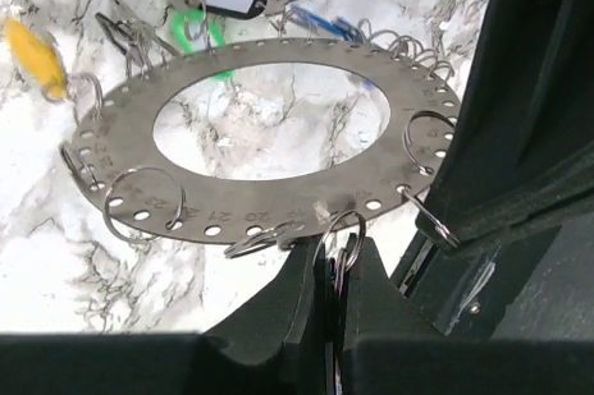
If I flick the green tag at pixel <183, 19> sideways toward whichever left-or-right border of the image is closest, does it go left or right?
left
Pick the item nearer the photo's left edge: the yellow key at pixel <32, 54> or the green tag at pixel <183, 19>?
the yellow key
